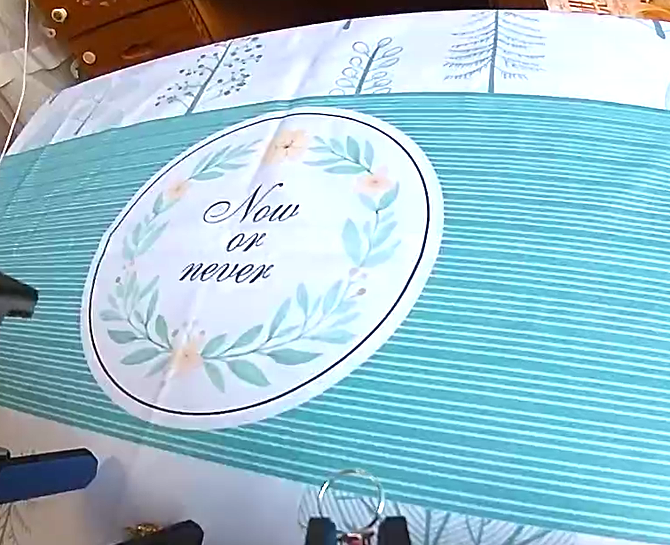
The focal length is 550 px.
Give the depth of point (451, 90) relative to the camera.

306 mm

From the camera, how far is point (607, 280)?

207 mm

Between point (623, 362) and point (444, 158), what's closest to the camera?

point (623, 362)

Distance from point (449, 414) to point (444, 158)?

138 mm

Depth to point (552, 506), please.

162 mm

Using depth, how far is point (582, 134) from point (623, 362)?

132 mm

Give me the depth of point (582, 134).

259 mm

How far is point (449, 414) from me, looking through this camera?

194 mm

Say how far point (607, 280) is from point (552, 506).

98 mm

